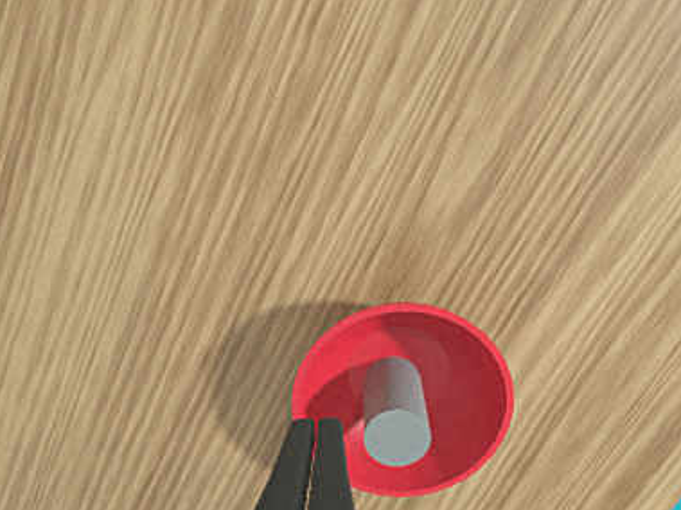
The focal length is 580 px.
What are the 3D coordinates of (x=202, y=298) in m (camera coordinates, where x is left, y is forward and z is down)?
(0.060, 0.257, 0.019)

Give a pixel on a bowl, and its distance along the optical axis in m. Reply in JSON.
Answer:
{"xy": [446, 378], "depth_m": 0.260}

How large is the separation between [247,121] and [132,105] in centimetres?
4.5

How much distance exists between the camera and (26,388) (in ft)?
0.897

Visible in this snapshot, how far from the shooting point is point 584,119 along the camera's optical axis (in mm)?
228

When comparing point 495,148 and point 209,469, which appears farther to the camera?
point 209,469

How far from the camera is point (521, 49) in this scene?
22.2 centimetres

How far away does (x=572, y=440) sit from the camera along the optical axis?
0.272 meters

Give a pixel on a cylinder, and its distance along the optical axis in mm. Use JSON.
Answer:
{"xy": [396, 412], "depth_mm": 216}

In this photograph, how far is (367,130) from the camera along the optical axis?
9.17 inches

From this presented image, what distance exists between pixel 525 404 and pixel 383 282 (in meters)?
0.091

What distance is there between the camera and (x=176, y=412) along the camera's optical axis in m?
0.274

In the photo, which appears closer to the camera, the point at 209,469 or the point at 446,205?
the point at 446,205

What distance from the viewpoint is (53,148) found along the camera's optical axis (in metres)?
0.240

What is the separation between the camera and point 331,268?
0.822 feet

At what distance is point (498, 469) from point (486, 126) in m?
0.164

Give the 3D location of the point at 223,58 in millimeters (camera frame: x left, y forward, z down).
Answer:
(44, 227, -74)

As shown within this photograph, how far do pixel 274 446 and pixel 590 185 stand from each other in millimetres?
185
